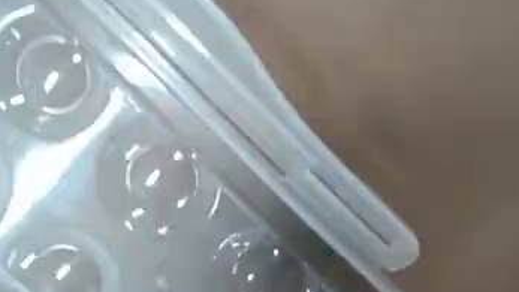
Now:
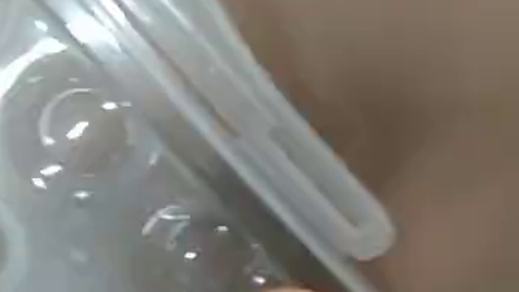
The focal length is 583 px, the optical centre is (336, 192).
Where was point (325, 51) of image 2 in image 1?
[353, 97]
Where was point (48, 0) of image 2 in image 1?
[125, 74]
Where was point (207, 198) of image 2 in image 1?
[262, 227]
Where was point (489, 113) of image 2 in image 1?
[499, 137]
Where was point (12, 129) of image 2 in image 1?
[102, 180]
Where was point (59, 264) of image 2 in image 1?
[144, 289]
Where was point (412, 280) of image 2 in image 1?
[442, 287]
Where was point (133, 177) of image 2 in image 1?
[201, 213]
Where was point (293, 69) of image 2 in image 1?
[328, 114]
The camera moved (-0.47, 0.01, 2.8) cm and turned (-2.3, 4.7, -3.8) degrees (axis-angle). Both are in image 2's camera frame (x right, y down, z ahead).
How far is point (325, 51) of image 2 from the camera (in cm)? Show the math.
Match in image 1: (353, 97)
Lens distortion: small
With the camera's turn undone = (353, 97) rotated by (2.3, -4.7, 3.8) degrees = (312, 73)
Parallax in y = 73 - 51 = 22 px
Pixels from centre = 73 - 192 = -119 px
Depth = (focal length × move down - pixels from centre × move ahead) / parallax = (583 × 0.01 - (-119) × 2.8) / 22 = (5.83 - (-333.2)) / 22 = 339.03 / 22 = 15.4 cm
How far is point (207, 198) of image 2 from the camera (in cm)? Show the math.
Match in image 1: (262, 227)
Lens distortion: small
With the camera's turn undone = (262, 227) rotated by (2.3, -4.7, 3.8) degrees = (212, 197)
Parallax in x = 212 - 207 = 5 px, too small to triangulate
Depth by eye ≈ 16.1 cm
